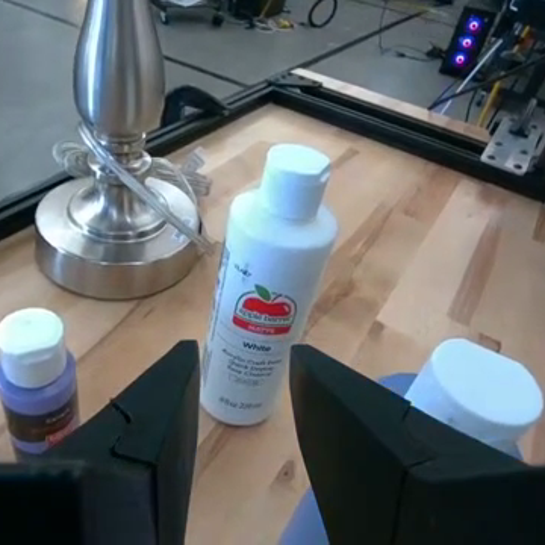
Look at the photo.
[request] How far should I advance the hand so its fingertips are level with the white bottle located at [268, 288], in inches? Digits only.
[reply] 4.2
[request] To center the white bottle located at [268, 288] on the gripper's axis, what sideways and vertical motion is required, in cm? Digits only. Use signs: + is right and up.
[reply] [+1.9, -2.3]
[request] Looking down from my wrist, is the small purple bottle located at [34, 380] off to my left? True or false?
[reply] True.
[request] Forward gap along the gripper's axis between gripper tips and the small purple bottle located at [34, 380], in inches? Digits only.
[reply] 3.0
